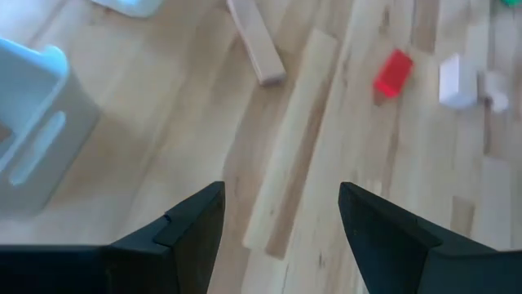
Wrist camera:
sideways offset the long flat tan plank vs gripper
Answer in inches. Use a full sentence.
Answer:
The side offset from the fingertips to the long flat tan plank works out to 0.9 inches right.
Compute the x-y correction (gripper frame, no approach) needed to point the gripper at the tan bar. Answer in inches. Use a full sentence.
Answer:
Before approaching the tan bar, the arm must first move 0.7 inches left and 2.4 inches up.
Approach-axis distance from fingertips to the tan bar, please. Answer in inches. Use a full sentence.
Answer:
For the fingertips to be even with the tan bar, the arm must advance 8.8 inches.
